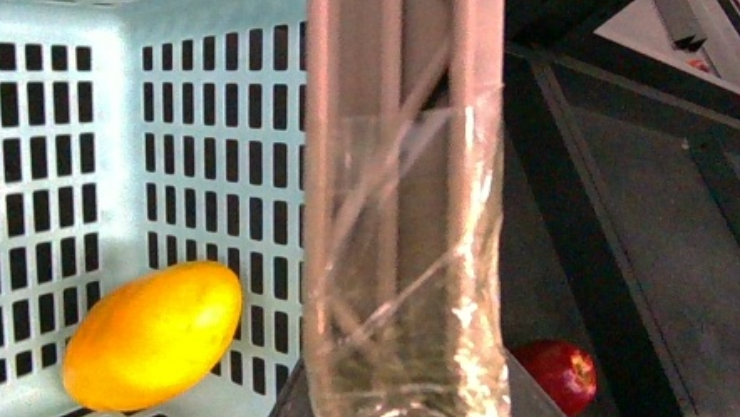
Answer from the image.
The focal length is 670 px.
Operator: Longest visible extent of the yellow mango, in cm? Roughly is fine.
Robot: ~9 cm
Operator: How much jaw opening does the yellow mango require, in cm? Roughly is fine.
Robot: ~6 cm
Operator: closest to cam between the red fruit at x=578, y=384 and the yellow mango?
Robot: the yellow mango
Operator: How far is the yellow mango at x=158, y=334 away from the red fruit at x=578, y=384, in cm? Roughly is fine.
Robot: ~53 cm
